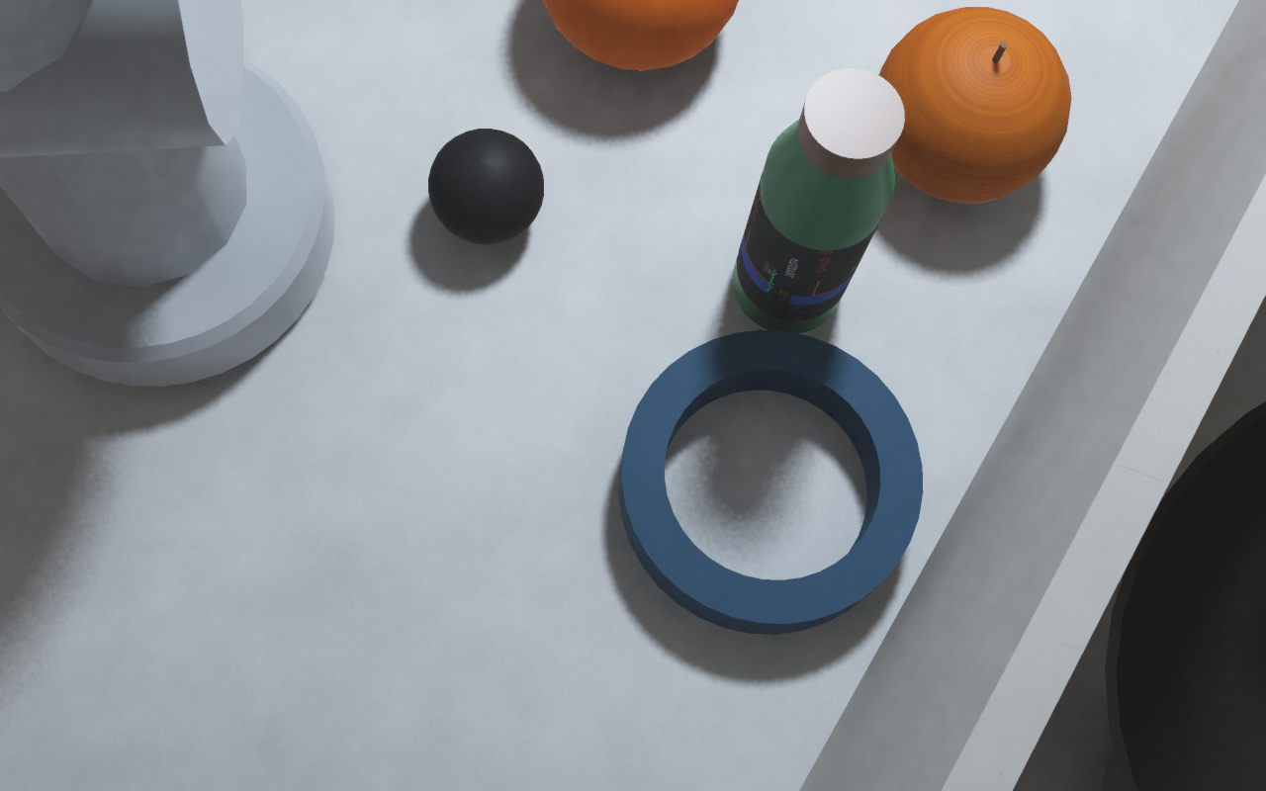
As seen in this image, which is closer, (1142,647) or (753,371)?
(1142,647)

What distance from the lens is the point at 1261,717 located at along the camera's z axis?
44.5 centimetres

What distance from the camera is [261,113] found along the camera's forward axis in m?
0.540

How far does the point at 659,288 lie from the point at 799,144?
12.2 centimetres

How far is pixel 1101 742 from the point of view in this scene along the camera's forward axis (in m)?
0.519

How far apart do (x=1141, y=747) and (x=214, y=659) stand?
0.303 meters

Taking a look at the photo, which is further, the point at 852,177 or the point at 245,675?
the point at 245,675

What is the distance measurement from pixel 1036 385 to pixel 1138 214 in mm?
71

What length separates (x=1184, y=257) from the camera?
1.263 feet

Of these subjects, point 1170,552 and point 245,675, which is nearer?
point 1170,552

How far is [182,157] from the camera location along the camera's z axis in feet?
1.511

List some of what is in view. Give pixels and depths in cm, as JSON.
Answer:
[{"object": "ball", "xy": [486, 186], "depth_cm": 52.9}]

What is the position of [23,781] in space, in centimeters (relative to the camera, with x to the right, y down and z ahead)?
(-20.4, 12.9, 49.9)

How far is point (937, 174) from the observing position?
0.541m

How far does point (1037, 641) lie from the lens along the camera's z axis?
0.309 metres

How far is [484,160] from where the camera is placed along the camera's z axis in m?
0.530

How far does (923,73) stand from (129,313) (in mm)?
291

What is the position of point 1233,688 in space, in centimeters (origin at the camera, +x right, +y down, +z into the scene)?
(17.9, 8.7, 44.4)
